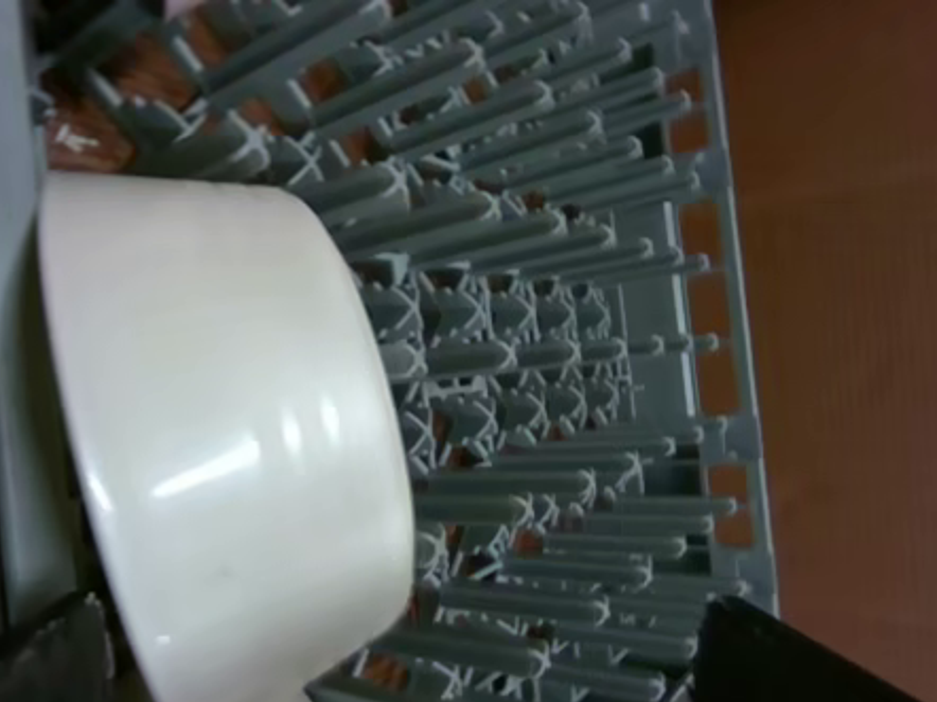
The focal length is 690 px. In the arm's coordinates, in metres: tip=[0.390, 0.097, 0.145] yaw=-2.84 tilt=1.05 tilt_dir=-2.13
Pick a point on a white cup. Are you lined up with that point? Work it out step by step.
White cup: pixel (238, 446)
Where the gripper would land if lowered vertically: (284, 613)
Gap right in the picture ≈ -0.011 m
Gap up in the picture ≈ 0.026 m
Picture right, in the arm's axes = (cos(yaw), sin(yaw)) = (cos(-2.84), sin(-2.84)) = (-0.955, -0.297)
Picture up, in the arm's axes = (-sin(yaw), cos(yaw)) = (0.297, -0.955)
Move = gap right × picture right + gap up × picture up = -0.011 × (-0.955, -0.297) + 0.026 × (0.297, -0.955) = (0.018, -0.022) m
Goal = tip + move = (0.390, 0.097) + (0.018, -0.022) = (0.408, 0.075) m
Distance to move = √(0.018² + (-0.022)²) = 0.028 m
Lined up (within 0.02 m)? 0.028 ≥ 0.02, so no
